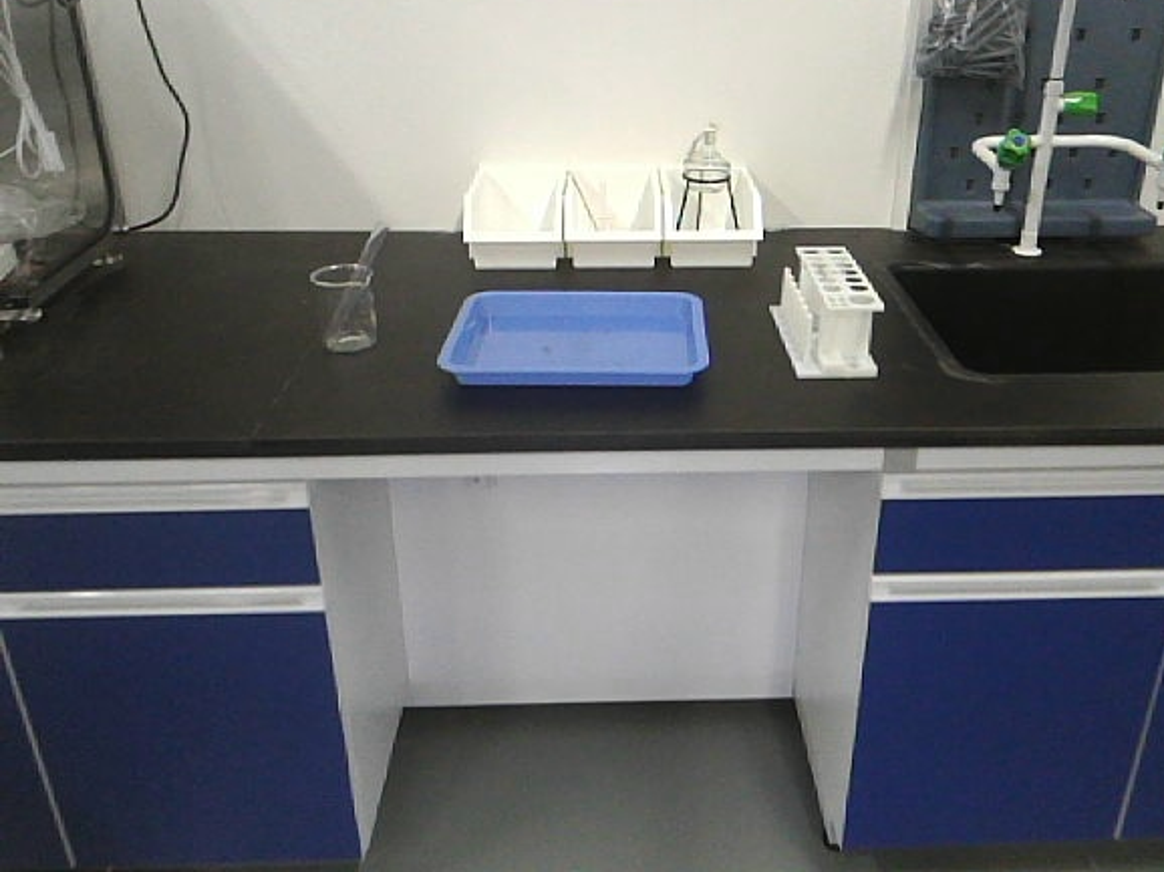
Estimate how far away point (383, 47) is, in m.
1.652
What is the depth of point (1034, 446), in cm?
116.7
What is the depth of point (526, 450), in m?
1.139
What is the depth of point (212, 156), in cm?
172.3
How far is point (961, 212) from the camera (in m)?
1.696
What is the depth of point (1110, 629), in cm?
127.7
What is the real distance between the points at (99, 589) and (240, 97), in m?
0.876
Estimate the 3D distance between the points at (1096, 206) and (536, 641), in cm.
122.8
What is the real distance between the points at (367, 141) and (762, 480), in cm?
88.6
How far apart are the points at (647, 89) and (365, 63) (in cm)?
47.5
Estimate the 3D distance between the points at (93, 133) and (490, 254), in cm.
71.5
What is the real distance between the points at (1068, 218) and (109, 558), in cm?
155.7
